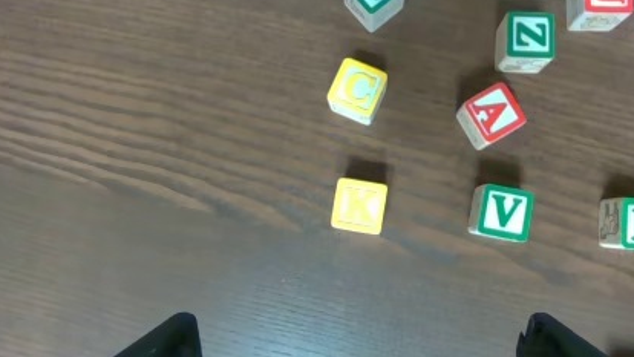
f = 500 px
Input: If you crop this photo from the top edge downward, is the yellow cube at (357,210) the last of the two to be cut away, compared with the red-lettered cube at (490,114)?
Output: Yes.
Input: If the gripper drifted off the red-lettered cube at (490,114) and ended up over the yellow cube at (357,210), which way did it drift, right or left?
Output: Left.
Input: If a vertical crop line were drawn between the red-lettered cube at (490,114) and the yellow cube at (357,210), which side, left or right, should you keep to retain the yellow cube at (357,210)?
Output: Left.
